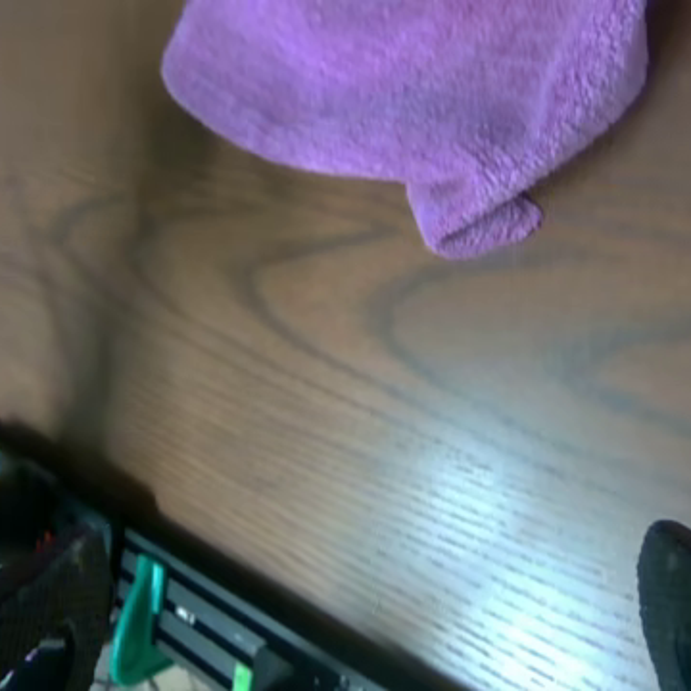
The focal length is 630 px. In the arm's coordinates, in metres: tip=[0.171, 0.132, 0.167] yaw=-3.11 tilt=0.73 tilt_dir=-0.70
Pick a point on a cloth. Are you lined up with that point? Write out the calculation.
Cloth: at (436, 95)
Where the gripper would land if it went straight down: (622, 444)
Gap right in the image ≈ -0.073 m
Gap up in the image ≈ 0.150 m
Image right, in the arm's axes = (cos(yaw), sin(yaw)) = (cos(-3.11), sin(-3.11)) = (-1.000, -0.032)
Image up, in the arm's axes = (-sin(yaw), cos(yaw)) = (0.032, -1.000)
Move = gap right × image right + gap up × image up = -0.073 × (-1.000, -0.032) + 0.150 × (0.032, -1.000) = (0.078, -0.148) m
Goal = tip + move = (0.171, 0.132) + (0.078, -0.148) = (0.249, -0.016) m
Distance to move = √(0.078² + (-0.148)²) = 0.167 m
Lined up (within 0.02 m)? 0.167 ≥ 0.02, so no
